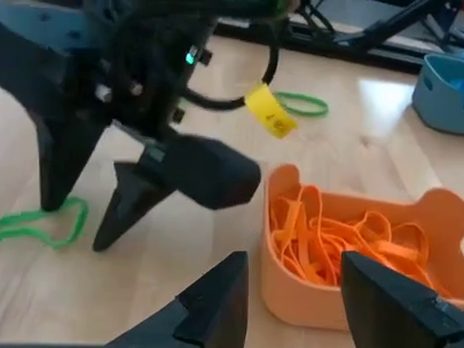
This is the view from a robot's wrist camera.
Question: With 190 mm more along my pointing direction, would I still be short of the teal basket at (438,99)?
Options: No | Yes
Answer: Yes

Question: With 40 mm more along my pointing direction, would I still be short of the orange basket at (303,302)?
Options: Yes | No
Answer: Yes

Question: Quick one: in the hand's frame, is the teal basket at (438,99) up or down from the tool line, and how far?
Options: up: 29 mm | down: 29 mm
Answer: up: 29 mm

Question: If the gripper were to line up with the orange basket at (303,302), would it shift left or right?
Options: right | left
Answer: right

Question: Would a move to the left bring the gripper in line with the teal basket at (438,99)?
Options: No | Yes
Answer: No

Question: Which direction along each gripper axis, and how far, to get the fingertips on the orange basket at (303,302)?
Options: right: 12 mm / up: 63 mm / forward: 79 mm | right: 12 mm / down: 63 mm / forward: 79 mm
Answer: right: 12 mm / down: 63 mm / forward: 79 mm

